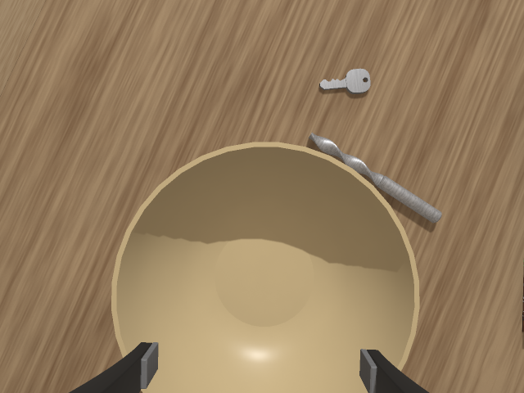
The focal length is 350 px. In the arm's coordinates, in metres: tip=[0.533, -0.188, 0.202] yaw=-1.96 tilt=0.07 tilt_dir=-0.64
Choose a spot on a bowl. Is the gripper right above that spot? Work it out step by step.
Bowl: pixel (265, 275)
Spot straight below the gripper: (258, 297)
Error right in the picture ≈ 0.005 m
Error up in the picture ≈ 0.016 m
Picture right, in the arm's axes = (cos(yaw), sin(yaw)) = (cos(-1.96), sin(-1.96)) = (-0.379, -0.925)
Picture up, in the arm's axes = (-sin(yaw), cos(yaw)) = (0.925, -0.379)
Move = error right · picture right + error up · picture up = 0.005 · (-0.379, -0.925) + 0.016 · (0.925, -0.379) = (0.013, -0.011) m
New position = tip + move = (0.533, -0.188) + (0.013, -0.011) = (0.546, -0.199) m
Length of the move = √(0.013² + (-0.011)²) = 0.017 m
Lined up (within 0.02 m)? 0.017 < 0.02, so yes
